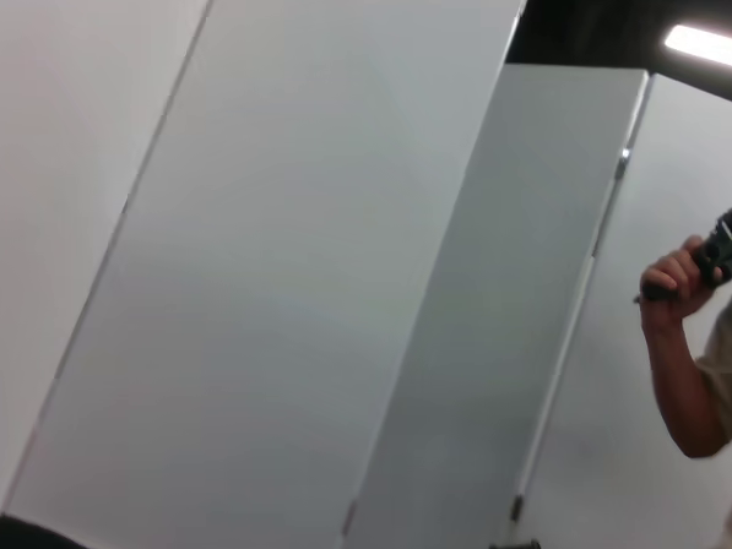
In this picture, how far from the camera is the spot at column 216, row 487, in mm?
885mm, roughly.

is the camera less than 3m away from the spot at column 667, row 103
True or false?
True

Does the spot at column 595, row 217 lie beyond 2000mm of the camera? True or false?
False

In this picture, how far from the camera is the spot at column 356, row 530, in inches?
Somewhere near 57.8in.

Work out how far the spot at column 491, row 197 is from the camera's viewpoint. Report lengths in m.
1.534m.

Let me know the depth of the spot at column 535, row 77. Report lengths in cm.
Estimated at 157.6cm.

